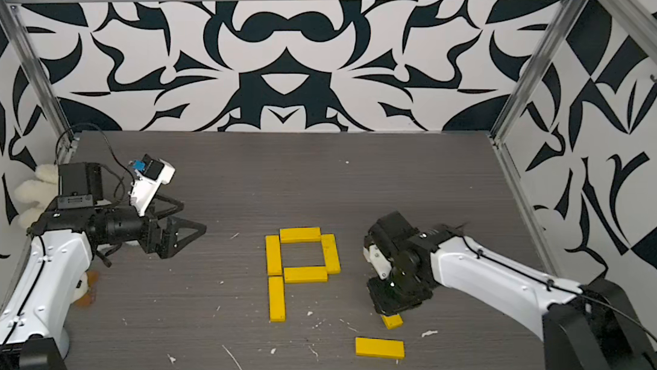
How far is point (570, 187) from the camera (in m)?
1.000
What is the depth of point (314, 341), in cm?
88.0
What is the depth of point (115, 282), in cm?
96.4
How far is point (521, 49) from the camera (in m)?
1.072
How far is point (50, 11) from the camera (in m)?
1.001
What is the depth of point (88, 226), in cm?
61.2
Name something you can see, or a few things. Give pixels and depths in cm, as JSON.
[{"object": "aluminium left frame post", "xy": [61, 130], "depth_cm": 123.3}]
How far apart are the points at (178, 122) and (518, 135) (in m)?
0.911
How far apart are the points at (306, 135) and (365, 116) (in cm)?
16.7
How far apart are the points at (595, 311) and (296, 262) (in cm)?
56.9
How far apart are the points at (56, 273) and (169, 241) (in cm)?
20.9
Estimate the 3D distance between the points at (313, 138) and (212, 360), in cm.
64.1
